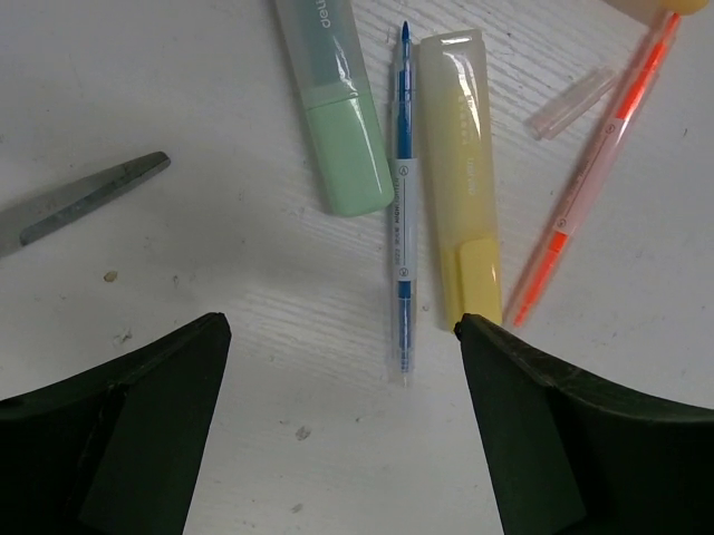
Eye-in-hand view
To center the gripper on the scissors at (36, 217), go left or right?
Left
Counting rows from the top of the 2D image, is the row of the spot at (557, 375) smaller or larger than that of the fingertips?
Larger
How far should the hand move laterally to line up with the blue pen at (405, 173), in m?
Right by 0.024 metres
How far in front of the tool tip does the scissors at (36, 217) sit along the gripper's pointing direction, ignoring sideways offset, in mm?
33 millimetres
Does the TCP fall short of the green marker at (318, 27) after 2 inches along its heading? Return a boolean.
True
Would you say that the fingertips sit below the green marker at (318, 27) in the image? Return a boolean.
True
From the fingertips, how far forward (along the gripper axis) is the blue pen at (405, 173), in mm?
55 millimetres
